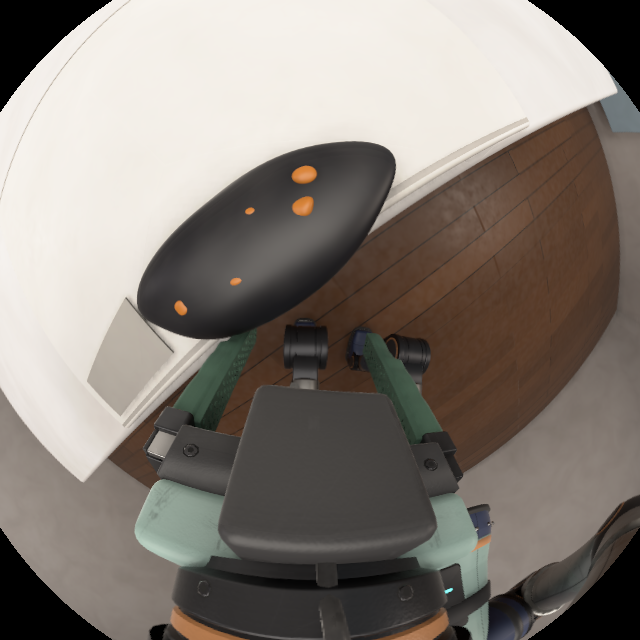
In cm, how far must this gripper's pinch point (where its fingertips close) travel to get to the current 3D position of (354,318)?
84.0

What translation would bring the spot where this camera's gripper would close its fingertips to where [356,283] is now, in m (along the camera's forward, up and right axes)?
(0.764, 0.163, 0.157)

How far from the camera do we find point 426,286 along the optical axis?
953mm

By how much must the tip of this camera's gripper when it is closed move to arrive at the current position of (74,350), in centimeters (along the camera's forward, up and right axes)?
(-0.4, -2.5, -29.6)

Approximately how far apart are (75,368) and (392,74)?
1.502ft

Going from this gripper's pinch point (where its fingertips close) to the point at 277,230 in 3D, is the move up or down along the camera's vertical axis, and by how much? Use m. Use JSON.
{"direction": "up", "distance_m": 0.057}

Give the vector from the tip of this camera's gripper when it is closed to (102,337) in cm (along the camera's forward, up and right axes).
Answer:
(-0.7, -0.6, -21.8)

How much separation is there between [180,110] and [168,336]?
0.184 m

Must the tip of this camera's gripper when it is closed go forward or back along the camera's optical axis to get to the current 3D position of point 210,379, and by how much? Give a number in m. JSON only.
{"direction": "back", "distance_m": 0.076}

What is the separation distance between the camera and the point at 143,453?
1.399 meters

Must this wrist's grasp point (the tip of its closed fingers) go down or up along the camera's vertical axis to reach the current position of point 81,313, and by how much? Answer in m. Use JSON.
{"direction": "up", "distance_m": 0.019}

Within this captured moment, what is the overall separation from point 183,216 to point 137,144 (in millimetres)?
85

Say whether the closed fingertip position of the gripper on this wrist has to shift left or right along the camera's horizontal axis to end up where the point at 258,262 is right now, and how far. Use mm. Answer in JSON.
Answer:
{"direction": "left", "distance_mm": 25}

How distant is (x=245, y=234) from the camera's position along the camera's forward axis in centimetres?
10.8

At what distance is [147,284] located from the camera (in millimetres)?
119

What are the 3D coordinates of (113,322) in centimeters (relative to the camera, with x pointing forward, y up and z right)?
(15.3, -0.2, -19.2)

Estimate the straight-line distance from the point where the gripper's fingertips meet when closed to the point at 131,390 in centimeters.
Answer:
21.1

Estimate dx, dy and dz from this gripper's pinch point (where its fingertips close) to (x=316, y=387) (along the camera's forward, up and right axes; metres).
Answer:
(0.332, -0.139, -0.001)

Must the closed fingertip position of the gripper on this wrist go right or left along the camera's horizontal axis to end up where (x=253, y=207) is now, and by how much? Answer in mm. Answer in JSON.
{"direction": "left", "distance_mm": 28}

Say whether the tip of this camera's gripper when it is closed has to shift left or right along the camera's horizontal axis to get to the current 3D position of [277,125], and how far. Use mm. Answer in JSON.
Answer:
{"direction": "left", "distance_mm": 21}
